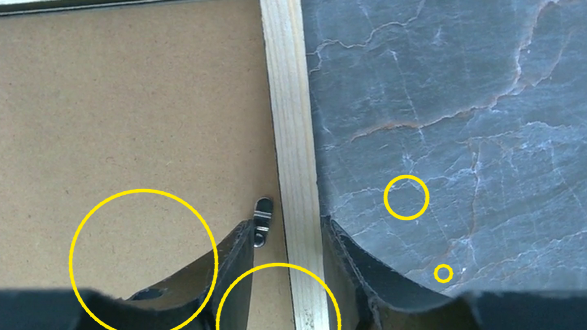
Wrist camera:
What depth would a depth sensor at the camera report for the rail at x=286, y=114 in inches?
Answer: The camera sees the rail at x=286, y=114 at a depth of 5.9 inches.
